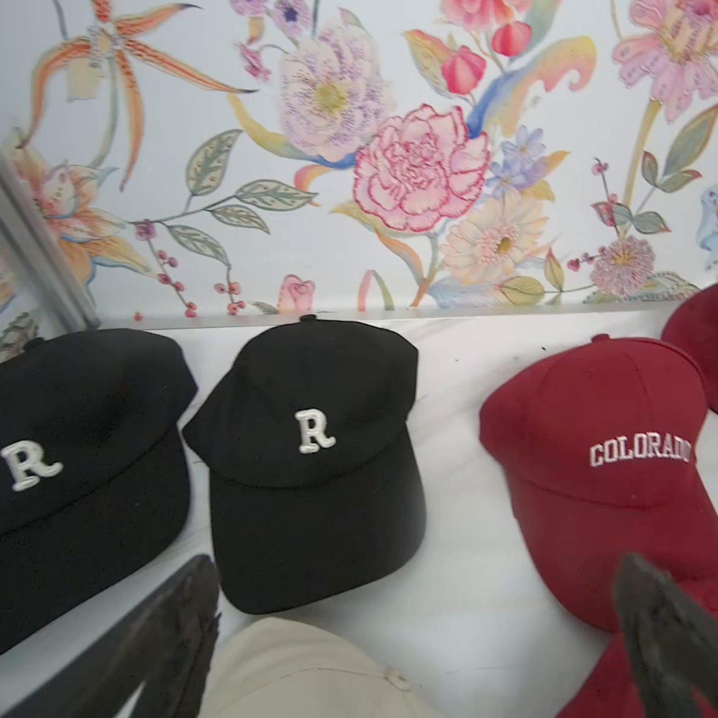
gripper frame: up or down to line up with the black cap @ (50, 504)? down
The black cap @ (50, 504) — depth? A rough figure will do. 12 in
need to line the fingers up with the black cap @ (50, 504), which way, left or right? left
